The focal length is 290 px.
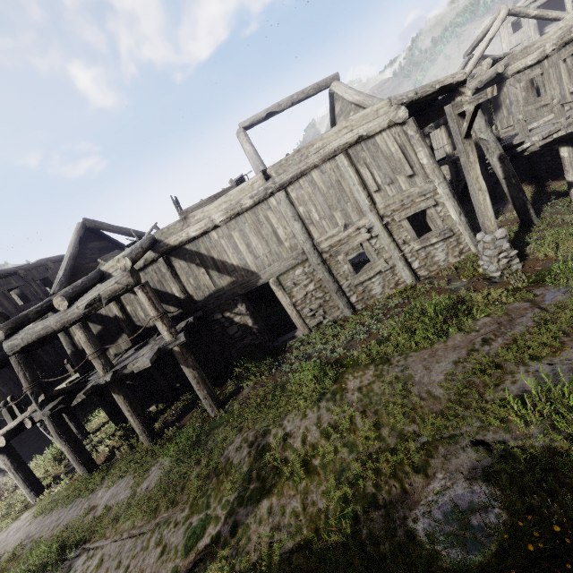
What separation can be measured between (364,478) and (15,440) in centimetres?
1682

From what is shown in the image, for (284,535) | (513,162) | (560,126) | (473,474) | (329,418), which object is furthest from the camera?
(513,162)

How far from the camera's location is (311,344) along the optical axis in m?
9.59

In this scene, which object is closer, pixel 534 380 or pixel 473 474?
pixel 473 474

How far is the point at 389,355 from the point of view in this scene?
7.14m

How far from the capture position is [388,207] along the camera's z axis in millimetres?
9820

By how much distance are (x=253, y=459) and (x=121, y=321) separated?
7.21 meters

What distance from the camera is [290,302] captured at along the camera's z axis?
34.1 ft

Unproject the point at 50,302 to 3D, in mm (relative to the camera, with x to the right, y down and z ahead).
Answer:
(-8492, 564, 10312)

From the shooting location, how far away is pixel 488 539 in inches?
134

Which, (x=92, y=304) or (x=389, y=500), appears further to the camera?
(x=92, y=304)

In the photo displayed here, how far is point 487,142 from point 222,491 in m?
12.5

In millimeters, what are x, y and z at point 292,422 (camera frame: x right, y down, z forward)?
(135, 3151, 6656)

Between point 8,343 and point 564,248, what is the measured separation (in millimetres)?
15810

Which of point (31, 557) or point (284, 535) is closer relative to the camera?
point (284, 535)

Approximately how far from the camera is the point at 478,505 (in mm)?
3691

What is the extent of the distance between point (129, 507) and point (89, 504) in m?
1.77

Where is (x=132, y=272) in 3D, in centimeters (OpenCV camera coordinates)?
(-435, -39, 812)

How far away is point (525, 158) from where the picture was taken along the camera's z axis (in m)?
13.9

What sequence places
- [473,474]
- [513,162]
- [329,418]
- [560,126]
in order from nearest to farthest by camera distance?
[473,474] → [329,418] → [560,126] → [513,162]

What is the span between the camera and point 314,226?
9.95m

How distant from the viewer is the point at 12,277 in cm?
1498

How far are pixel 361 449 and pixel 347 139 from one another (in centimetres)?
886
